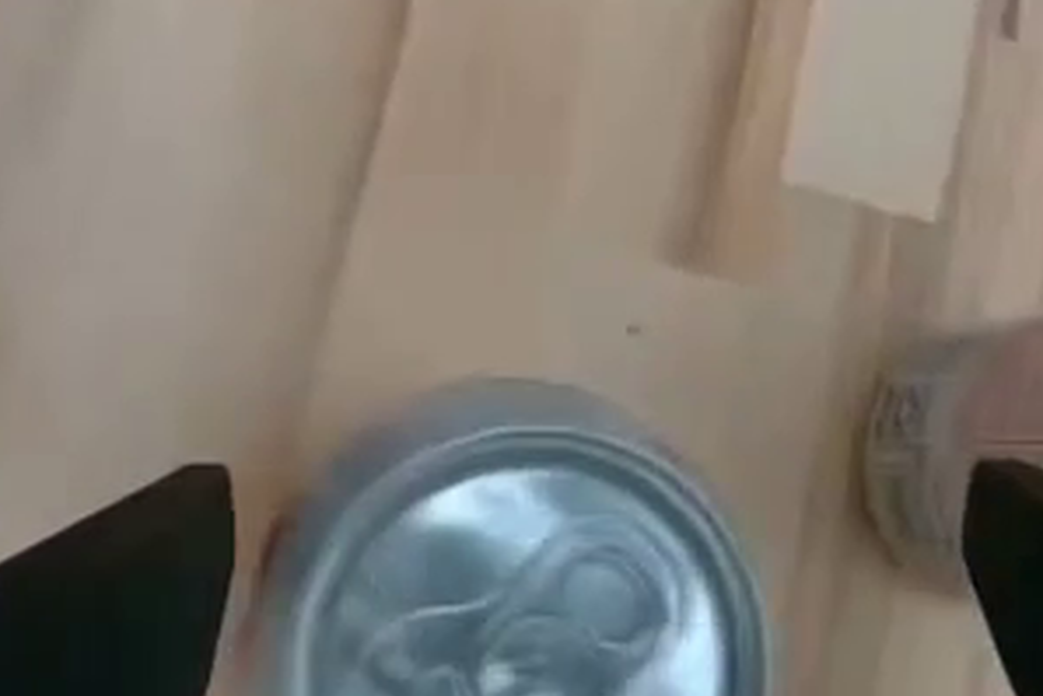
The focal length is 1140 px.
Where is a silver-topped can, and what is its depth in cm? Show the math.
Position in the image: (516, 652)
Endpoints: (260, 655), (764, 655)
Size in the image = 764 - 260 = 504 px
Actual size: about 5.5 cm
Distance = focal length * actual size / size in the image = 1140 * 5.5 / 504 = 12.4 cm
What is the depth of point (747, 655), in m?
0.126
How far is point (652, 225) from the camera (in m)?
0.261
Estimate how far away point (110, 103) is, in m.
0.244
